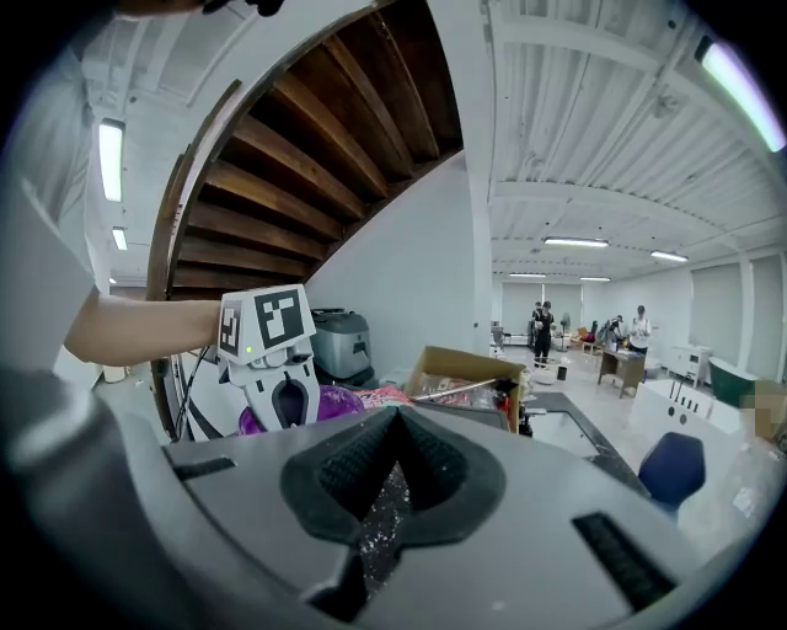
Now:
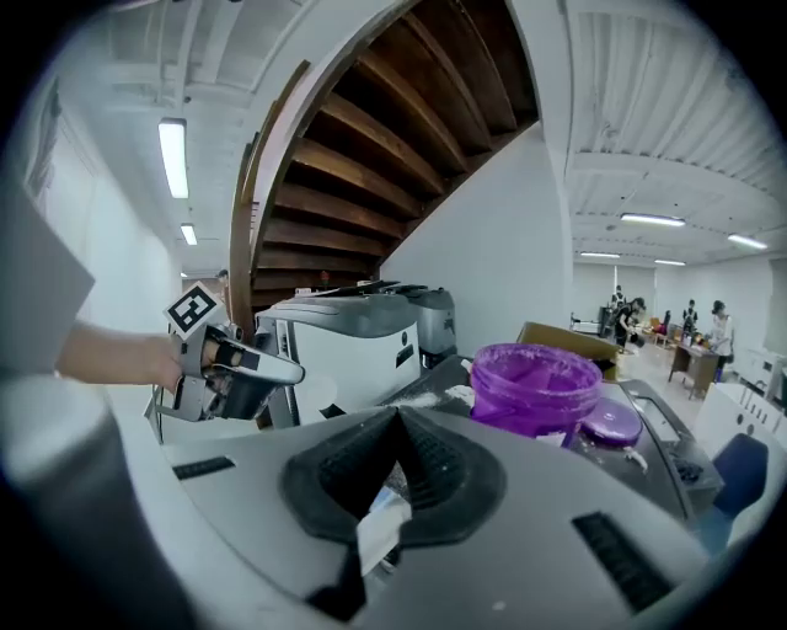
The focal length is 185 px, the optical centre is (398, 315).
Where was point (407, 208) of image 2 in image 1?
[326, 231]
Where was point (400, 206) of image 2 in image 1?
[317, 229]
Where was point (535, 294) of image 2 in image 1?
[446, 316]
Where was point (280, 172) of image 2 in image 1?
[194, 194]
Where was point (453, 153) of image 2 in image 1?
[370, 179]
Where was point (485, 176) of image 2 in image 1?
[404, 203]
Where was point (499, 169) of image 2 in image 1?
[418, 196]
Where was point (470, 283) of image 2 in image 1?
[385, 306]
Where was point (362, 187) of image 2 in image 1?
[276, 210]
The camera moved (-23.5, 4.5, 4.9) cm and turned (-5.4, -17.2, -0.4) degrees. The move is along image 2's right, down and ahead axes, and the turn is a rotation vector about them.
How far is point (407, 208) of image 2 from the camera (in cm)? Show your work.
Same point in image 1: (326, 231)
Lens distortion: too large to triangulate
Estimated depth ≈ 143.1 cm
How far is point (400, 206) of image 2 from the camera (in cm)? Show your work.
Same point in image 1: (317, 229)
Lens distortion: too large to triangulate
Estimated depth ≈ 135.6 cm
